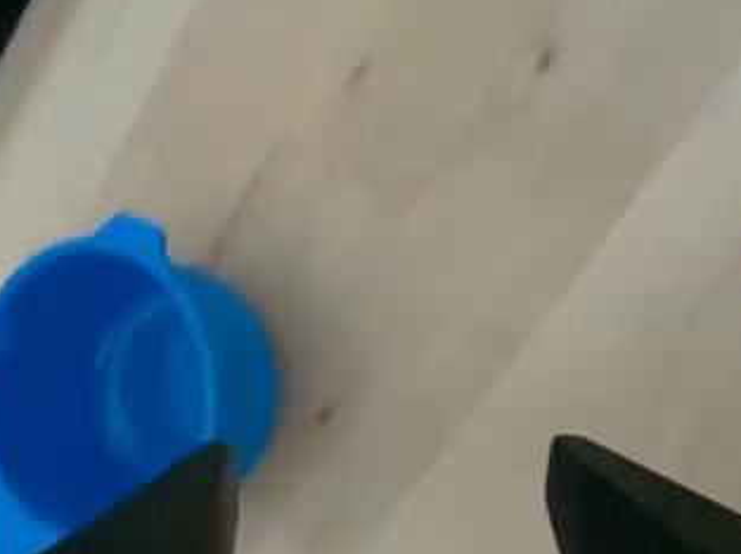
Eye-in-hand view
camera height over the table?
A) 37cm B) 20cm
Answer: B
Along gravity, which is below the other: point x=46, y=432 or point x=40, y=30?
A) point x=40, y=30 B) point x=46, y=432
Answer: A
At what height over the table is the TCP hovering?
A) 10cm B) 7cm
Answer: A
